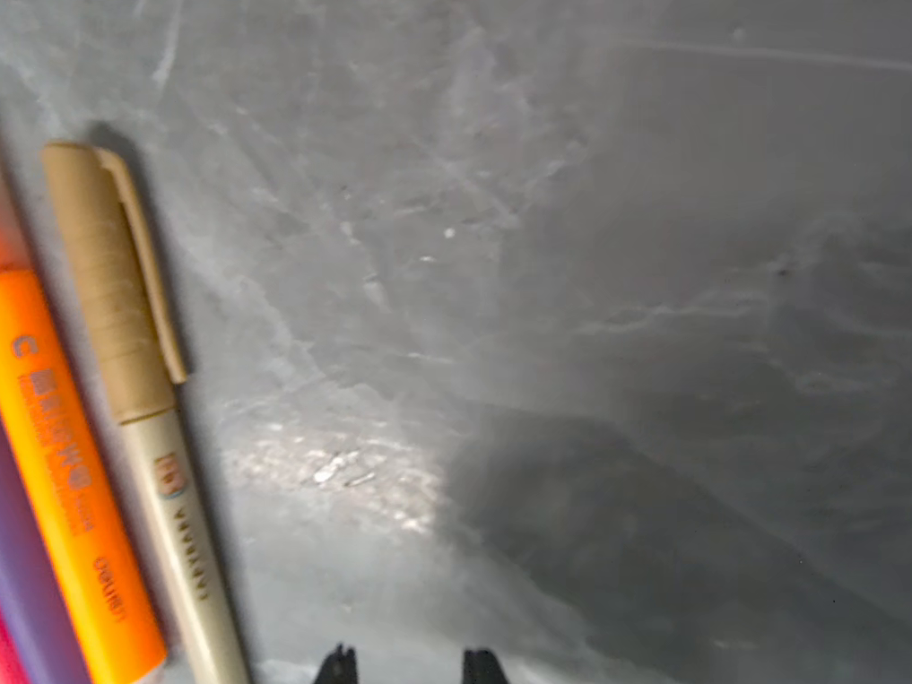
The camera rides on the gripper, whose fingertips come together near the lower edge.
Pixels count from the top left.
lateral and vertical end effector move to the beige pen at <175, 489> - Left by 5 centimeters / up by 0 centimeters.
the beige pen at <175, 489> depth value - 13 centimeters.
